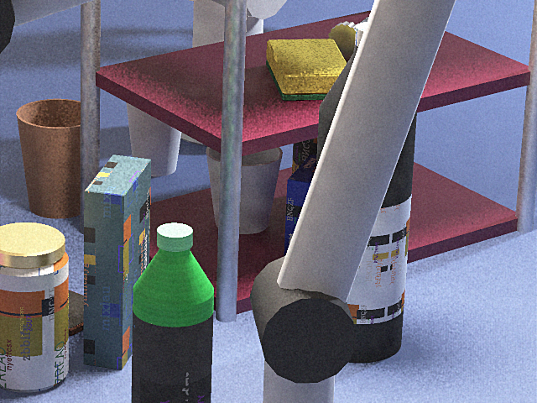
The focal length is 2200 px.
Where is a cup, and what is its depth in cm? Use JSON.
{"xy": [51, 156], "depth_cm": 227.3}
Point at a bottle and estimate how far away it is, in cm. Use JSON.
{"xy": [172, 324], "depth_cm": 184.4}
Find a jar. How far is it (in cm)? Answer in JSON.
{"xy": [33, 307], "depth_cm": 191.9}
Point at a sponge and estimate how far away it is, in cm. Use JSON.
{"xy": [304, 67], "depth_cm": 216.1}
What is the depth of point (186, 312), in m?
1.842
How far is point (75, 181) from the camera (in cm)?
229.6
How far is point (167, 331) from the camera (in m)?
1.847
